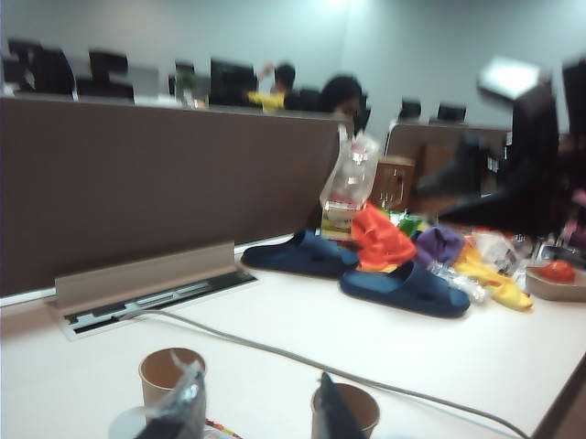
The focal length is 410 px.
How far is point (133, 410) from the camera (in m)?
0.531
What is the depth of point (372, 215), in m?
1.076
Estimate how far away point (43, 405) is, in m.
0.517
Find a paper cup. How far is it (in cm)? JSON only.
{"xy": [159, 374], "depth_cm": 49.5}
